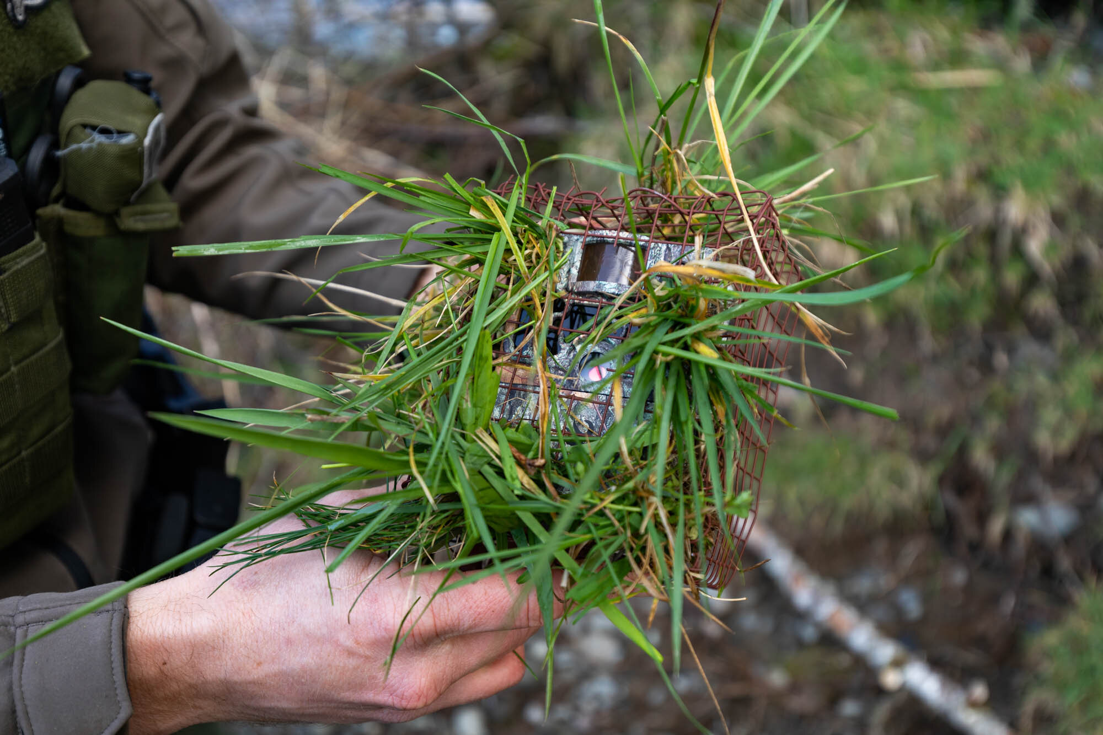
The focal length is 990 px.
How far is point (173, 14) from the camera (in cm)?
65.8
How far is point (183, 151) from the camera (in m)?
0.672
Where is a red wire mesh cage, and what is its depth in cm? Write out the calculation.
Position in the image: (613, 273)
Edge pixels: (623, 197), (722, 587)
Apparent span = √((722 - 623)² + (587 - 197)²) = 402 px
True span ≈ 18.6 cm
Distance from the camera = focal length · true span / apparent span = 990 · 18.6 / 402 = 45.8 cm
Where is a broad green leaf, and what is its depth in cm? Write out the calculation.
Position in the image: (293, 444)
Edge pixels: (150, 415), (408, 466)
Apparent span = √((408 - 150)² + (466 - 415)²) = 263 px
True span ≈ 9.7 cm
Distance from the camera = focal length · true span / apparent span = 990 · 9.7 / 263 = 36.5 cm
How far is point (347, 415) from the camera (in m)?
0.430
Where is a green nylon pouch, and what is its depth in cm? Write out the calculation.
Position in the image: (103, 280)
Edge pixels: (90, 391), (121, 208)
Apparent span = √((121 - 90)² + (391 - 208)²) = 186 px
True span ≈ 11.2 cm
Distance from the camera = focal length · true span / apparent span = 990 · 11.2 / 186 = 59.6 cm
